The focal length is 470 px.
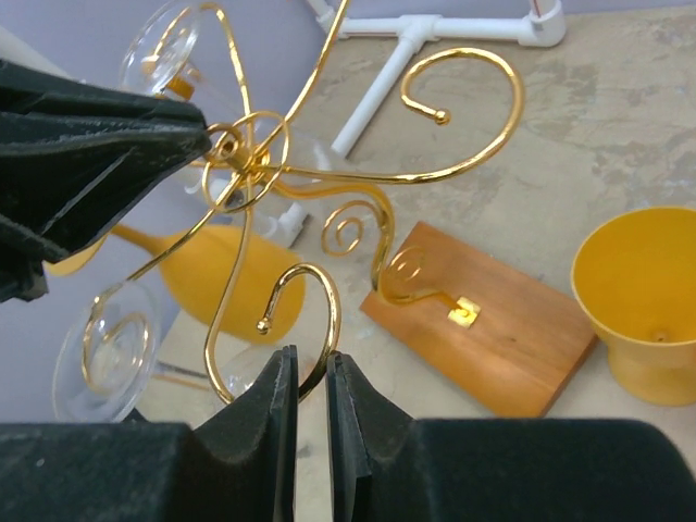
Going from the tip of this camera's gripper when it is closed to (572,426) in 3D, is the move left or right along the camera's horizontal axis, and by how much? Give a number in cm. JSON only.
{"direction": "right", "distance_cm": 2.7}

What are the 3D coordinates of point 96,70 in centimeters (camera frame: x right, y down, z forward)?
(-31.8, -24.1, 57.6)

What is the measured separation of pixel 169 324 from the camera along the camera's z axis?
28.33 inches

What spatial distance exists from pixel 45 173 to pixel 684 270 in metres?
0.350

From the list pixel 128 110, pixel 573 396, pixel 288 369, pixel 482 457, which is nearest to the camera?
pixel 482 457

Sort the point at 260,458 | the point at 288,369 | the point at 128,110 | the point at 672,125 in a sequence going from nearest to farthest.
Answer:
the point at 260,458
the point at 288,369
the point at 128,110
the point at 672,125

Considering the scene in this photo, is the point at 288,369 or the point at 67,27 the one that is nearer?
the point at 288,369

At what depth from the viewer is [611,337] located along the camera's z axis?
26.7 centimetres

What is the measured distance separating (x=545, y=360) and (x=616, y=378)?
2.14 inches

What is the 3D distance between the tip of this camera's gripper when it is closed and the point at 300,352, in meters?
0.429

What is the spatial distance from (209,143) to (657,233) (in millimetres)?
261

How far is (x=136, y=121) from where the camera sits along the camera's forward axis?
0.181 meters

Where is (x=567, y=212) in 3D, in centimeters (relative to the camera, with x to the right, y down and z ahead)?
(21.5, -4.8, 47.7)

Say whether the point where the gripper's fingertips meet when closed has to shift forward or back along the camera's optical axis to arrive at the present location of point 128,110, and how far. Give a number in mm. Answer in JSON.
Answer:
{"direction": "forward", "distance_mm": 36}

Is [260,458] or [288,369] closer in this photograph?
[260,458]

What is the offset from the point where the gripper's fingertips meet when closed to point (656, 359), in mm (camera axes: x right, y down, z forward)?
(182, 27, 122)

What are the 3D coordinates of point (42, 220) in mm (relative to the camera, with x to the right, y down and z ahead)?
(-120, -16, 177)

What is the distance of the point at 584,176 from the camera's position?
1.586ft

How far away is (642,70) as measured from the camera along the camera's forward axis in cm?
50.2

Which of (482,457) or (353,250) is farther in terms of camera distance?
(353,250)

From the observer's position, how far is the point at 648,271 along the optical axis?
0.312 metres

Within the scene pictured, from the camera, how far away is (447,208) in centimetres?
55.0

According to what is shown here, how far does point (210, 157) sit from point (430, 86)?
496 mm

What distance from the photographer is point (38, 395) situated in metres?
0.624

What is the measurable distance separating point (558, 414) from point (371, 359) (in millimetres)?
190

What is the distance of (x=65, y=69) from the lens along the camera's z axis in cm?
55.0

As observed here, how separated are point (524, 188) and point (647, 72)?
16.7 cm
